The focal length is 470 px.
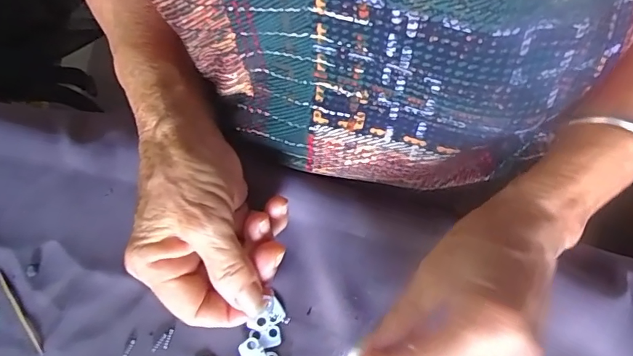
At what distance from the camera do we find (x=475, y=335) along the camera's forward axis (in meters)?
0.203

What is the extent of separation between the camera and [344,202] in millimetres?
301

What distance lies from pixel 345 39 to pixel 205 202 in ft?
0.343

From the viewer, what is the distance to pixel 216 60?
24.9 cm

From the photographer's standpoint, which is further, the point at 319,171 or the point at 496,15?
the point at 319,171

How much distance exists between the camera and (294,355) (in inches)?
11.10

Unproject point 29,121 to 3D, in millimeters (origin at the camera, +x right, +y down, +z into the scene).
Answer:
(-194, -38, 320)

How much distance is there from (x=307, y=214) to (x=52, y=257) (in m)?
0.164

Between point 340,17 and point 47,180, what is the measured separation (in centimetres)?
22.9

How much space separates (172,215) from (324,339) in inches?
4.73

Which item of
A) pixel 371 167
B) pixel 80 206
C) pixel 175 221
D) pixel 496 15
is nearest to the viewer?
pixel 496 15

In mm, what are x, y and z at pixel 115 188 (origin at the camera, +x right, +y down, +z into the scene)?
(-133, 7, 311)

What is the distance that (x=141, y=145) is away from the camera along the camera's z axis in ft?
0.839

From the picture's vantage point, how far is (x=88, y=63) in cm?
85.5

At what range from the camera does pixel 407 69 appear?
21.3cm

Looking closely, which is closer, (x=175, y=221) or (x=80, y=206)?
(x=175, y=221)

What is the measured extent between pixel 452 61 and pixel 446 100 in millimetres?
23

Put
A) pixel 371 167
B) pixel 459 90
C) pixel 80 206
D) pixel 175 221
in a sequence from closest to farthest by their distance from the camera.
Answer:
pixel 459 90, pixel 175 221, pixel 371 167, pixel 80 206

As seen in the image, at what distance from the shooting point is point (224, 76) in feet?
0.838

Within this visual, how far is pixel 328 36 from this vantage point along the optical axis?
21.6 cm

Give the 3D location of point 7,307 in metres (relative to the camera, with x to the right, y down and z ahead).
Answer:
(-0.191, 0.080, 0.291)

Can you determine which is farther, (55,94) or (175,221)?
(55,94)
